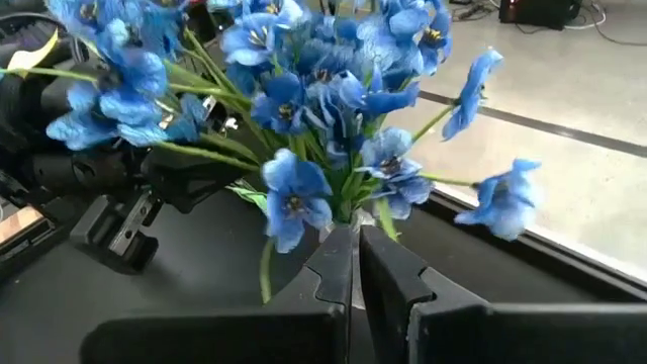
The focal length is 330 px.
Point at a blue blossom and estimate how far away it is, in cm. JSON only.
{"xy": [295, 178], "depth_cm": 11.9}
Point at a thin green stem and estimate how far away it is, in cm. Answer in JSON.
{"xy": [261, 271], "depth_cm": 42.3}
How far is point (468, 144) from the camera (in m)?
1.70
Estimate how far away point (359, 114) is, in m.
0.15
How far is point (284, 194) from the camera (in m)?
0.12
